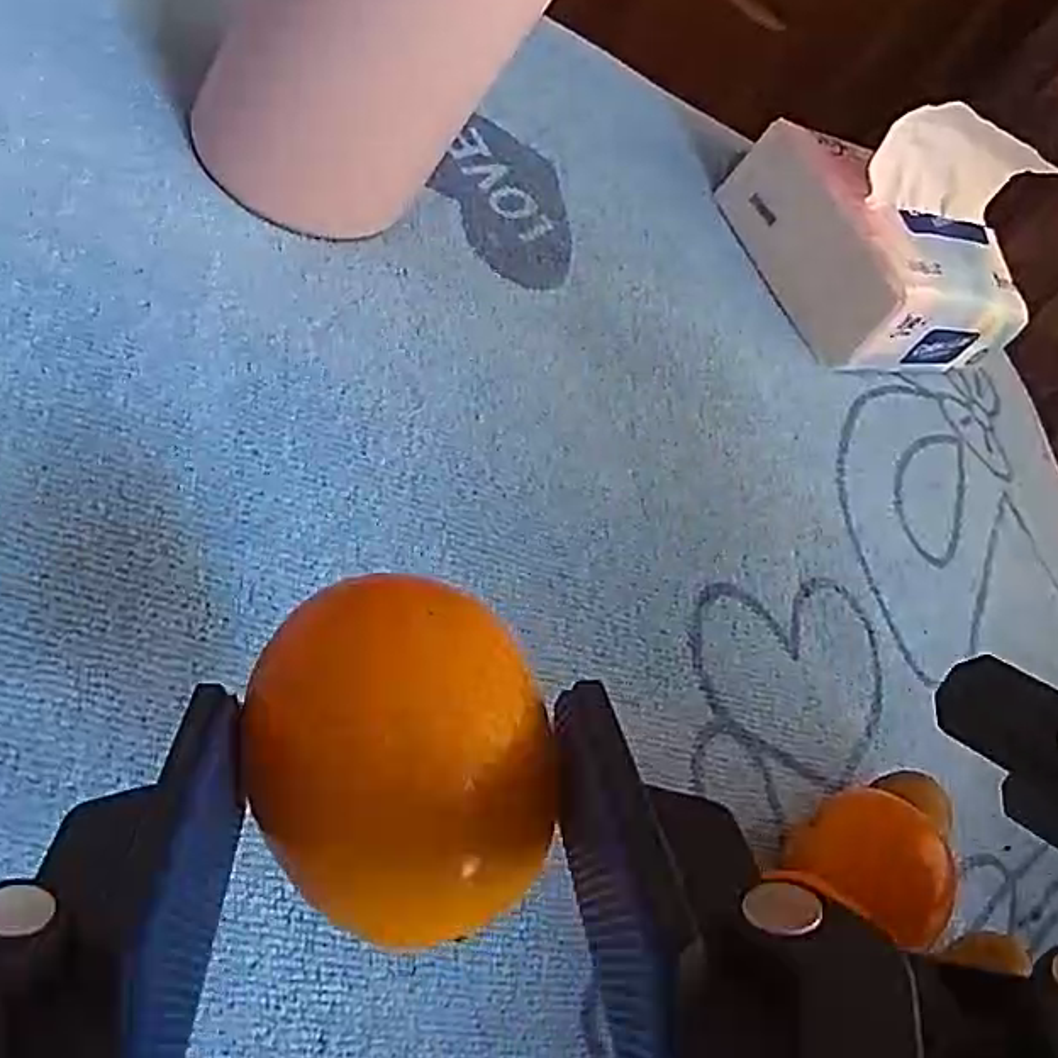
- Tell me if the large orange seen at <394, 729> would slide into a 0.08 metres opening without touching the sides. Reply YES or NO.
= YES
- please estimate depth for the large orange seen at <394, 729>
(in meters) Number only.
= 0.11
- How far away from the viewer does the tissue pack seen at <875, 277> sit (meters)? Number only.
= 0.34
